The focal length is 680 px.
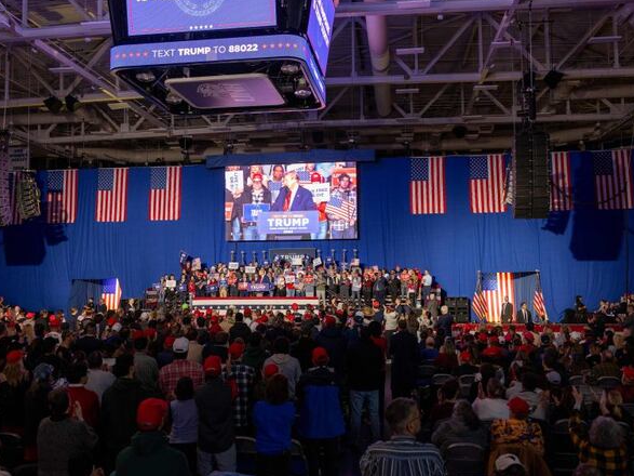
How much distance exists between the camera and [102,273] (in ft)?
78.1

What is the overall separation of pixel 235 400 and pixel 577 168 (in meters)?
18.1

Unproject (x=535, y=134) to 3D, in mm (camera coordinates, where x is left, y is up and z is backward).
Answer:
(-4697, 2224, -14798)

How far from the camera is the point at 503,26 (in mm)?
13123

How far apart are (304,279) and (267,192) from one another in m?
3.37

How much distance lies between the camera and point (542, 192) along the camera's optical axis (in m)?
15.2

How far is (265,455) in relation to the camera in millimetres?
5231

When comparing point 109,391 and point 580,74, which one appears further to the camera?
point 580,74

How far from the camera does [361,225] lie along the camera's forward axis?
73.7ft

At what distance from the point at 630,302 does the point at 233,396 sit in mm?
16090

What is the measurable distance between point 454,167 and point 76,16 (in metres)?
12.2

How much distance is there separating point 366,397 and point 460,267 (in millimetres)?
15212

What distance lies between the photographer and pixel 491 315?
859 inches

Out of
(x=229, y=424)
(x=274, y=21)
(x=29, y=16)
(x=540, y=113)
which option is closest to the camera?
(x=229, y=424)

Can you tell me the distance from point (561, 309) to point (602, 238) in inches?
101

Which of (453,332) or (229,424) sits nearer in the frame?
(229,424)

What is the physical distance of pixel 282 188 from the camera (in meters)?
22.2

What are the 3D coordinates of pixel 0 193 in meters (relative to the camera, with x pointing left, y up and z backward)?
(7.87, 1.11, -16.77)

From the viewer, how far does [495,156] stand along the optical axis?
70.8 feet

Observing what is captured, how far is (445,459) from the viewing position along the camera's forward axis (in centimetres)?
487

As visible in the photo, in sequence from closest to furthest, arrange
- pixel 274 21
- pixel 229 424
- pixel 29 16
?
pixel 229 424 < pixel 274 21 < pixel 29 16

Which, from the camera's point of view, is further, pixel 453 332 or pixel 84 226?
pixel 84 226

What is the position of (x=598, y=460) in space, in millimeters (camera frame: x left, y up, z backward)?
(-1948, -1534, -4787)
